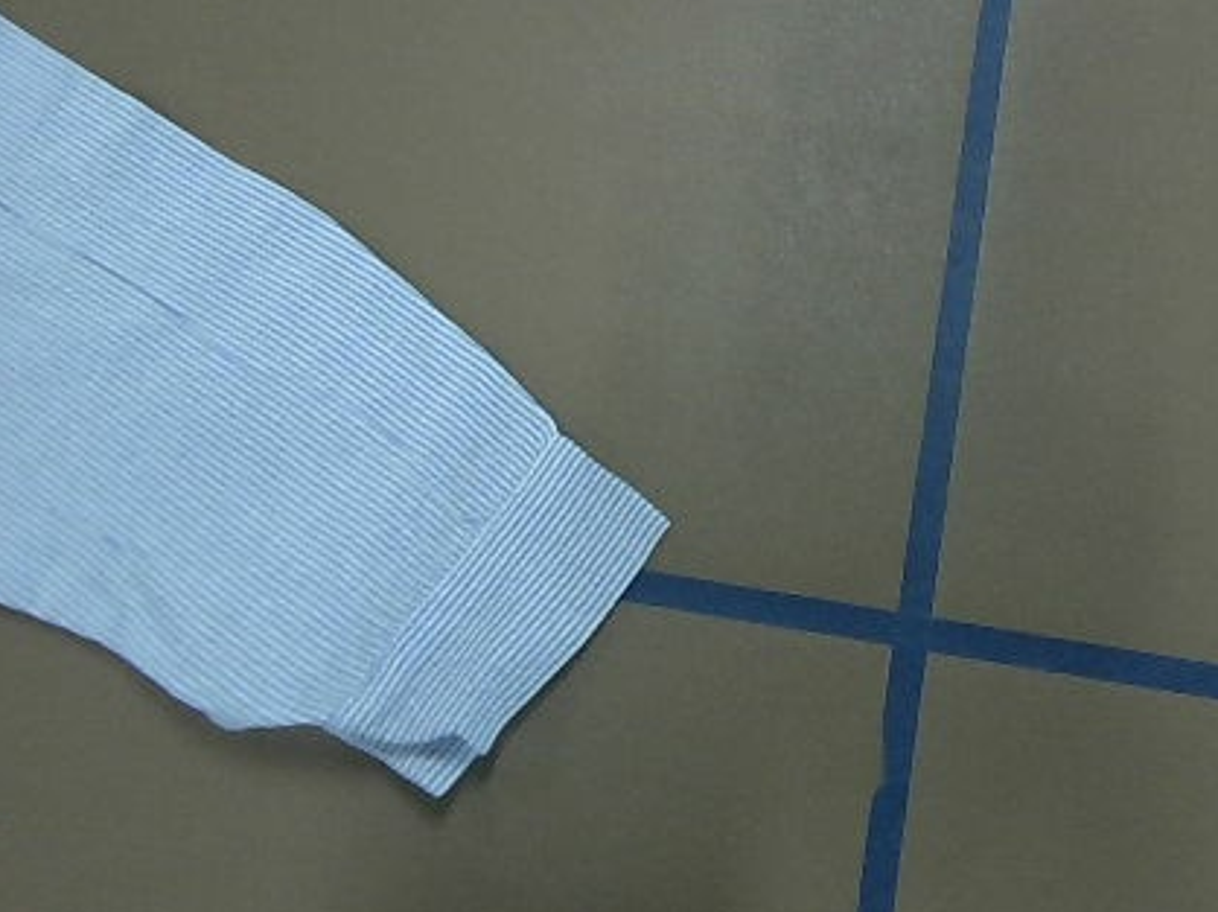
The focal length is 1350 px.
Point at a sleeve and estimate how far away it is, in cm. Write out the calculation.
Pixel: (141, 409)
Edge pixels: (11, 607), (270, 185)
Size in the image = √((270 - 11)² + (607 - 185)²) = 495 px
True size ≈ 14.8 cm
Distance from the camera = focal length · true size / size in the image = 1350 · 14.8 / 495 = 40.4 cm
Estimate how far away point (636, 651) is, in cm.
39.0
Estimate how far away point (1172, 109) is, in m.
0.443
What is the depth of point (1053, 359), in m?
0.416
